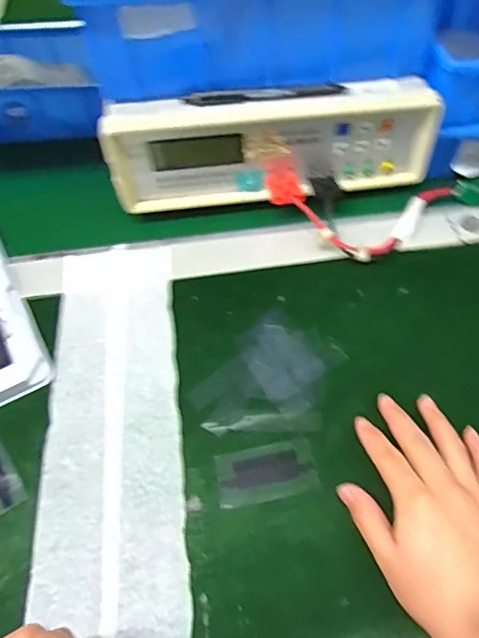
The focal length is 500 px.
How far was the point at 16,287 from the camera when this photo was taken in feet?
1.43

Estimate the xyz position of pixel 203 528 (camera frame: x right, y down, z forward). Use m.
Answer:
(-0.021, 0.133, 0.321)

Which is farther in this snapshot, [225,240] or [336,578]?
[225,240]

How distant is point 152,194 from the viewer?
46.5 centimetres

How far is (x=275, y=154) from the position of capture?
0.45 m

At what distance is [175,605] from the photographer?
0.30m

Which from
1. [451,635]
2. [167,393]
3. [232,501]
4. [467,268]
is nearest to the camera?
[451,635]

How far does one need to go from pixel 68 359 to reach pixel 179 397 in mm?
95

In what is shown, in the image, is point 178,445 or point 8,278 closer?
point 178,445

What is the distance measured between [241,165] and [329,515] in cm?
30.4

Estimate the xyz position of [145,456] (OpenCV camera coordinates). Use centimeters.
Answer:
(-6.2, 9.4, 35.1)

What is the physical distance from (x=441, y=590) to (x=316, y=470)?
0.10 meters

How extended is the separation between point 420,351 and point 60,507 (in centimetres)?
27.9

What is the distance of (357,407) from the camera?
0.36m

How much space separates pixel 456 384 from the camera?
36.3cm

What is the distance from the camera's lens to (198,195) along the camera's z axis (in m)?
0.47

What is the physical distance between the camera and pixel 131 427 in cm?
36.2

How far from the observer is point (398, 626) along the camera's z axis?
278 mm

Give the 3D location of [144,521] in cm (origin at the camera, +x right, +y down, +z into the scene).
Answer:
(-5.8, 12.9, 32.6)

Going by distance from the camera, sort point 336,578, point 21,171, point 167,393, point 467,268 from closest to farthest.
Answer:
point 336,578 < point 167,393 < point 467,268 < point 21,171

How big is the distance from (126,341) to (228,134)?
0.19 meters

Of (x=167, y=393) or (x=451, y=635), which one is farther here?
(x=167, y=393)

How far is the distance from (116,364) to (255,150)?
220mm
